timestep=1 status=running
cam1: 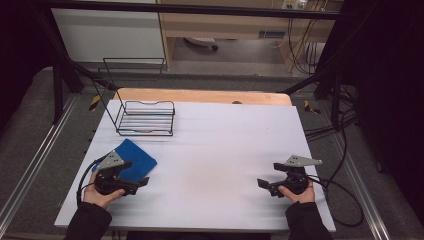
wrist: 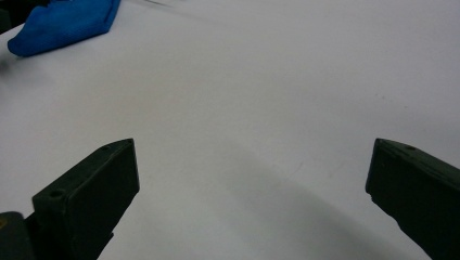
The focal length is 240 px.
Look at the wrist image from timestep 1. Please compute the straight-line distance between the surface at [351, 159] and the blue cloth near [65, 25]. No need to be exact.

0.44 m

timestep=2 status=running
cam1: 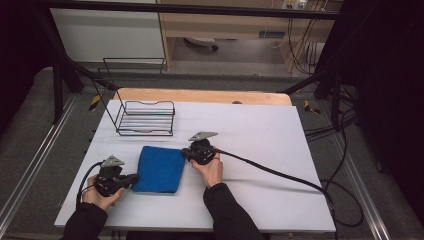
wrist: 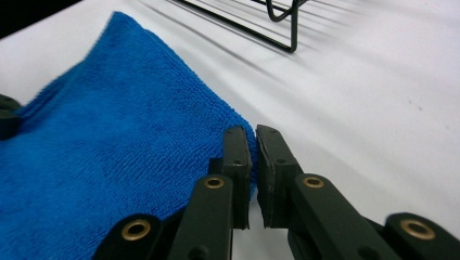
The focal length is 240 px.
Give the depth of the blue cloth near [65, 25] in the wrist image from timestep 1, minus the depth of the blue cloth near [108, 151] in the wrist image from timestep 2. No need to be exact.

0.23 m

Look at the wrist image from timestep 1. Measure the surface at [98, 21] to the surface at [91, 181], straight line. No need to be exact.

0.37 m

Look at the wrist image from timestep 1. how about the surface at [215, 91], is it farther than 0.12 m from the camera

Yes

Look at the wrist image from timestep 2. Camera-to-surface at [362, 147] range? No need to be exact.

0.12 m

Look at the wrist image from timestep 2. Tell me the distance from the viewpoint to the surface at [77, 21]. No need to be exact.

0.28 m

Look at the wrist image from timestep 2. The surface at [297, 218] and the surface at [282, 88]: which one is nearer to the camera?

The surface at [297, 218]

